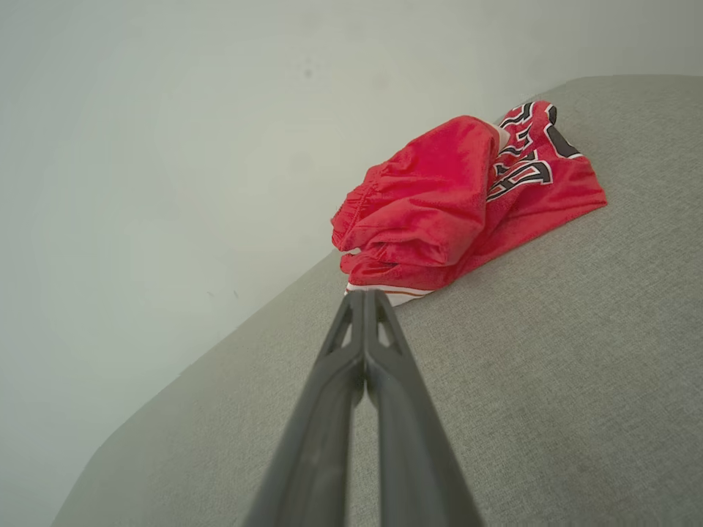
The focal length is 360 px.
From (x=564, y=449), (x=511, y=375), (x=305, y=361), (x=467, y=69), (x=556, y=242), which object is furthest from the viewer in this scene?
(x=467, y=69)

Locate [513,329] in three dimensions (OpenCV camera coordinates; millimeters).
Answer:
(108, 44, 230)

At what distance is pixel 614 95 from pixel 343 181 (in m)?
0.40

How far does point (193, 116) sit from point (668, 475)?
678 mm

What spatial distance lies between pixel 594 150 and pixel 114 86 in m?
0.65

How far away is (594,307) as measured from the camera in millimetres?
202

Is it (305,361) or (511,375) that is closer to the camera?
(511,375)

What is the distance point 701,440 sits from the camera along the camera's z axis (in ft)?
0.43

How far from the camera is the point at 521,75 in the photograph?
0.58 meters

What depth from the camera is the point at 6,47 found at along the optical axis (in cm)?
54.3

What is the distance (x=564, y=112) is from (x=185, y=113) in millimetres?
534

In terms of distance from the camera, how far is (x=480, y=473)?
18.6 centimetres

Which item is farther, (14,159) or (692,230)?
(14,159)

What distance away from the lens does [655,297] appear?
180 mm

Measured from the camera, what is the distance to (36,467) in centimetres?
86.3

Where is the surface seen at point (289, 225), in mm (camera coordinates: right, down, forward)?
(-111, -67, 670)

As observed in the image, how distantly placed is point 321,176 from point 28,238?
20.39 inches

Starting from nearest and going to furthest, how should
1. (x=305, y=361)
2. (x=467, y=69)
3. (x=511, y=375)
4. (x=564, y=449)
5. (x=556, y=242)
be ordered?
(x=564, y=449), (x=511, y=375), (x=556, y=242), (x=305, y=361), (x=467, y=69)

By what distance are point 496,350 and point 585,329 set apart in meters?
0.06

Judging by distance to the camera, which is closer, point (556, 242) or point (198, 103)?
point (556, 242)

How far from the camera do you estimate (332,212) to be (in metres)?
0.66

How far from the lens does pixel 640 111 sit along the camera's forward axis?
299mm

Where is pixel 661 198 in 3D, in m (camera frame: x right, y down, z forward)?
(0.200, -0.043, 0.218)
